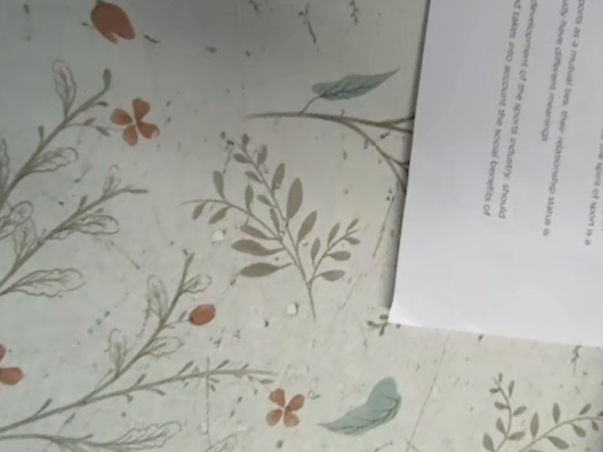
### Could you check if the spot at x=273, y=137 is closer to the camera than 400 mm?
yes

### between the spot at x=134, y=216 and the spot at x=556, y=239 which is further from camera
the spot at x=556, y=239

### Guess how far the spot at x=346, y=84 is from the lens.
roughly 201 mm

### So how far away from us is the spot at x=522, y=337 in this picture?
roughly 216 mm

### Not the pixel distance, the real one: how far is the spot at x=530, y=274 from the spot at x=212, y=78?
roughly 124 mm

